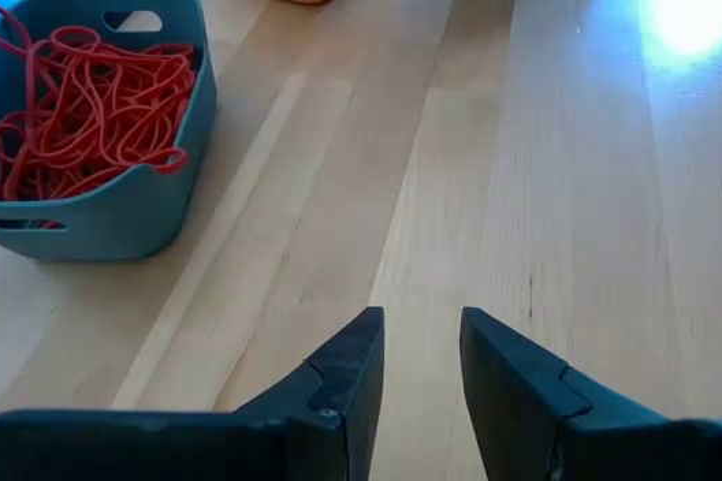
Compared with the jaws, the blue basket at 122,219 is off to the left.
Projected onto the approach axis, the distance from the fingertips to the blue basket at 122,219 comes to 8.6 cm.
